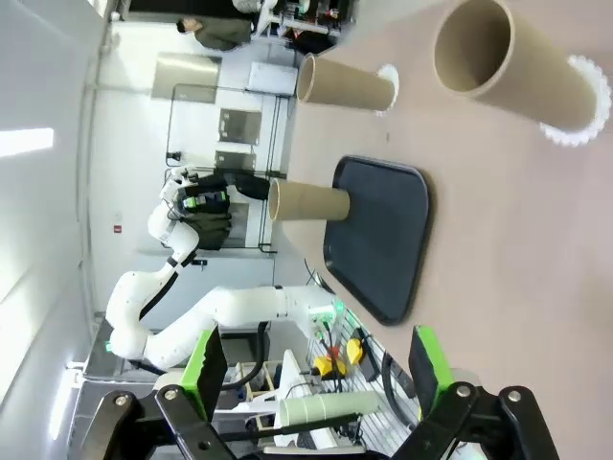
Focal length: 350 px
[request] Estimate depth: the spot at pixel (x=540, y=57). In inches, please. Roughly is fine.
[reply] 7
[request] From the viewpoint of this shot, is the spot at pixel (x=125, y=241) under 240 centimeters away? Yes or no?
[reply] no
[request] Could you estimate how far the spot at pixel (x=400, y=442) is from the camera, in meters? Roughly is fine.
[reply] 0.74
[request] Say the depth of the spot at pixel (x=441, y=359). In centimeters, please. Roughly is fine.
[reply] 11
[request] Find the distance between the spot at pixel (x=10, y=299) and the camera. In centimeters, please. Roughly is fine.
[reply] 183
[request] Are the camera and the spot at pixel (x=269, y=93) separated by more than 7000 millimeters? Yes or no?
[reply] no
